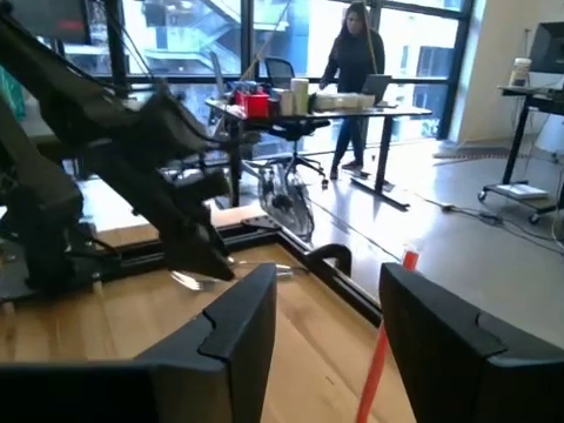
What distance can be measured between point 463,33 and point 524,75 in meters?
1.741

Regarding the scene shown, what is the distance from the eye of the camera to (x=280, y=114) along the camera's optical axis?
2.267 metres

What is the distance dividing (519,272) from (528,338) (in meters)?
2.487

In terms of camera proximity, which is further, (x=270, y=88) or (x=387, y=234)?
(x=387, y=234)

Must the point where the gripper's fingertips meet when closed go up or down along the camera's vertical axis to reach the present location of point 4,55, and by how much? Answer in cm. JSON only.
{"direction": "up", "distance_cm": 19.2}

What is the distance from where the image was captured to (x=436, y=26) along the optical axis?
4023 mm

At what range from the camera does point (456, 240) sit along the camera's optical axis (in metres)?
2.457

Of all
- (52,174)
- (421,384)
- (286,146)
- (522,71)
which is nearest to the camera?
(421,384)

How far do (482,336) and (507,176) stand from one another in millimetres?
3676

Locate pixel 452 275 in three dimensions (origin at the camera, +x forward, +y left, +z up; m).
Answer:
(2.078, -0.952, -0.356)

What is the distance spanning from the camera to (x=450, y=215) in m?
2.832

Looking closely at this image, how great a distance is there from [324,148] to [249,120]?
1848 mm

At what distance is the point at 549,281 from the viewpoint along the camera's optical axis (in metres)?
2.057

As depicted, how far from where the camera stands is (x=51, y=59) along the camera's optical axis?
433mm

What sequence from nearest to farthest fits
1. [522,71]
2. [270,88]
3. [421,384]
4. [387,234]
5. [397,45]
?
[421,384] → [270,88] → [387,234] → [522,71] → [397,45]

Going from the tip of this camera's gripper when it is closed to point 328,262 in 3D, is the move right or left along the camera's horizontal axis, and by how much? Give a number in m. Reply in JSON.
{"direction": "right", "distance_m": 0.061}

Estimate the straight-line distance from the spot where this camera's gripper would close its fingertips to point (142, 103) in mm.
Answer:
357

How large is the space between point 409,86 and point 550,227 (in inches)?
86.18

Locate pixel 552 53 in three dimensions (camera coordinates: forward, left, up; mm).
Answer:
(2619, -1932, 1128)

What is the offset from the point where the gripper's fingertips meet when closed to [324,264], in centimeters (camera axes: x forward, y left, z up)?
(50.1, -5.4, -6.7)

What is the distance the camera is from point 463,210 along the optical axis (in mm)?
2907

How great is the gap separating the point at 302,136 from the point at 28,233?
249.1 centimetres

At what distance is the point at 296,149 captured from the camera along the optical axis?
336.0 cm

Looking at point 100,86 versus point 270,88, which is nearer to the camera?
point 100,86

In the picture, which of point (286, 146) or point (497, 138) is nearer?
point (286, 146)

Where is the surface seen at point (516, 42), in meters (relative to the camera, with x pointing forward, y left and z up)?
(4.292, -2.727, 1.962)

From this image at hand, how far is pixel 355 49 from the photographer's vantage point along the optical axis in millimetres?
2928
